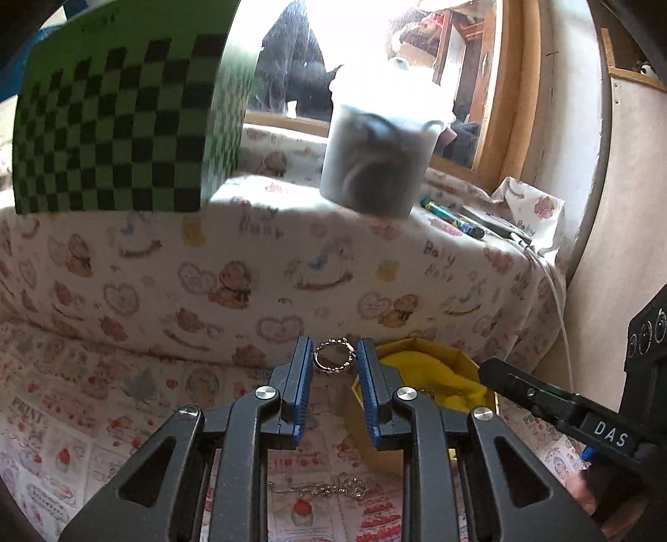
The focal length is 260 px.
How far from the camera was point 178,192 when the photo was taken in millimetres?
104

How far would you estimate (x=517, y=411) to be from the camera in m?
0.215

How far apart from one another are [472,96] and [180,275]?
3.111 ft

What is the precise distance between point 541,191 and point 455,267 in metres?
0.221

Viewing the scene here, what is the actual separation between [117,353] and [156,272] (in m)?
0.103

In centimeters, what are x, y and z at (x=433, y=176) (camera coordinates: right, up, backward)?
(11.7, 11.8, -26.2)

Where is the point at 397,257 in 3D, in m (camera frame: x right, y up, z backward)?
(0.045, 0.015, -0.170)

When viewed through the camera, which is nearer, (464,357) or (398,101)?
(398,101)

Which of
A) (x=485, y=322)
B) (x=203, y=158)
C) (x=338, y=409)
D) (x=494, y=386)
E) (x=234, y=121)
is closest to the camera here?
(x=203, y=158)

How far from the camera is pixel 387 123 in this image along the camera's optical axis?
0.139 m

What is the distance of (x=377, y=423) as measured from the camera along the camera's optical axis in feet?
0.228

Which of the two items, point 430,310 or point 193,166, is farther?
point 430,310

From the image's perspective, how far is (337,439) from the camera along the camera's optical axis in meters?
0.164

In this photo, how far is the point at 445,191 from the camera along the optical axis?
27.1cm

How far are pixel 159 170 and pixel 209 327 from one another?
0.120 metres

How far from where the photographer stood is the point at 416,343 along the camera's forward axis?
22.5 cm

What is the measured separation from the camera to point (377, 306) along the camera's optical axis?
0.195 metres

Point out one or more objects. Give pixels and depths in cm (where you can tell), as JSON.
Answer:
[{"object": "yellow-lined hexagonal box", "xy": [438, 375], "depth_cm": 20.3}, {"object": "beaded silver ring", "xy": [334, 357]}]
